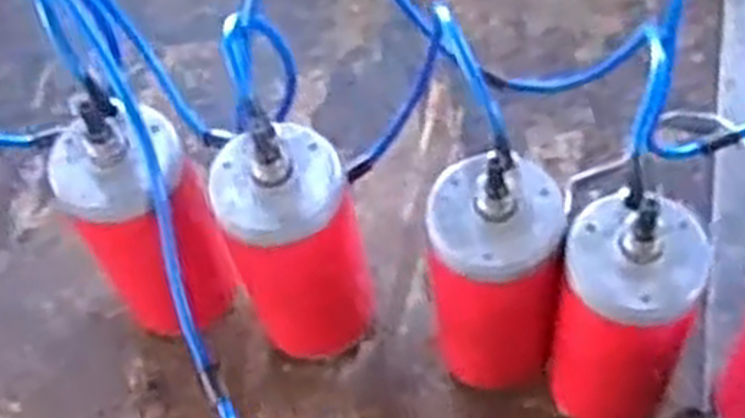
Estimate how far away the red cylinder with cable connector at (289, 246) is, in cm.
66.3
